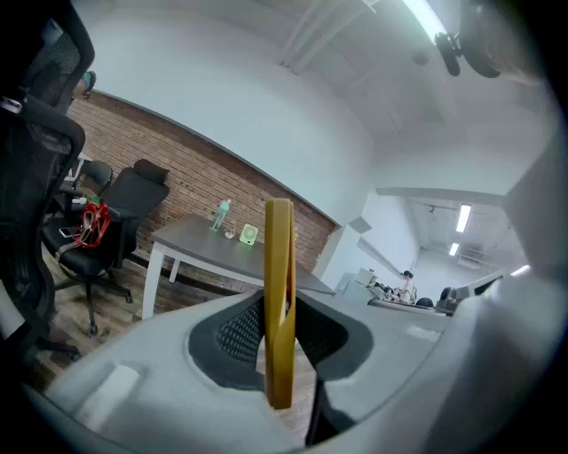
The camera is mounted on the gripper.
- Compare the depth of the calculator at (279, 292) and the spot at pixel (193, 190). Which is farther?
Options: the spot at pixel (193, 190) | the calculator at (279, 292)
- the spot at pixel (193, 190)
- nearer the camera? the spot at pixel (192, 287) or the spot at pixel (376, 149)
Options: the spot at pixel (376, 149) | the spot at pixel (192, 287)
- the spot at pixel (192, 287)
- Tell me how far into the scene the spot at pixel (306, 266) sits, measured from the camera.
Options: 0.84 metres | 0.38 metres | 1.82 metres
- 1.82 metres
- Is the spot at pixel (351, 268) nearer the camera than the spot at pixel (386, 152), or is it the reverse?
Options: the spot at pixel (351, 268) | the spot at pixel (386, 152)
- the spot at pixel (386, 152)
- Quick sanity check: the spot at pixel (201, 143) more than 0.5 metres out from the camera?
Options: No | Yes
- Yes
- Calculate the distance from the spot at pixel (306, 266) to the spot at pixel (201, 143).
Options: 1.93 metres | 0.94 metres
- 1.93 metres
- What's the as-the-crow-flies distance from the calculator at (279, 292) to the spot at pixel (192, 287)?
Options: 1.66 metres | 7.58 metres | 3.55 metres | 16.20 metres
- 1.66 metres
